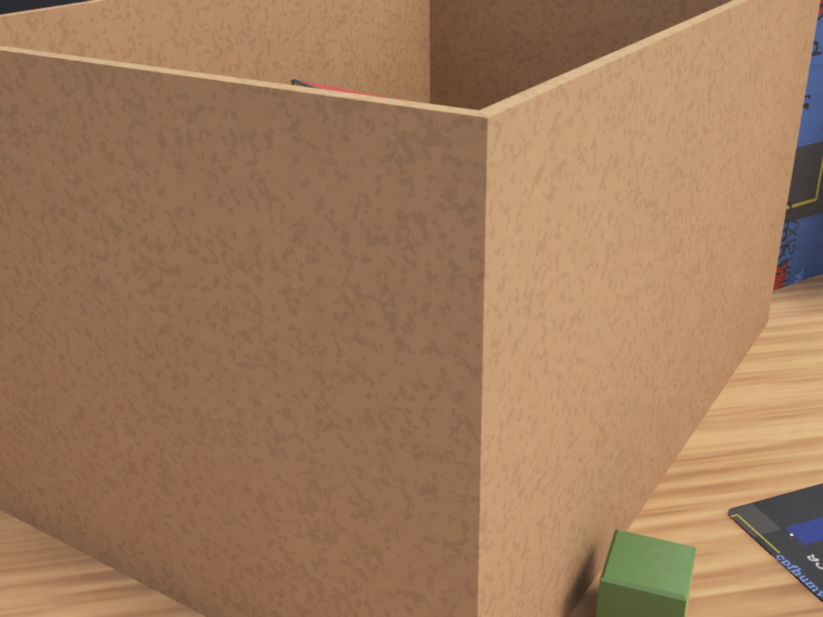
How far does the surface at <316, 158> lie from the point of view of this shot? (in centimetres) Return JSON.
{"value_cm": 20.4}
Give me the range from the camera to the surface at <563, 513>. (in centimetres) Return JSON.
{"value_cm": 26.9}
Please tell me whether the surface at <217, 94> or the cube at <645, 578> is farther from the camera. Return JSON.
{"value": "cube at <645, 578>"}
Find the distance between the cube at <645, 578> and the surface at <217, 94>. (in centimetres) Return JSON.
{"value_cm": 17.9}
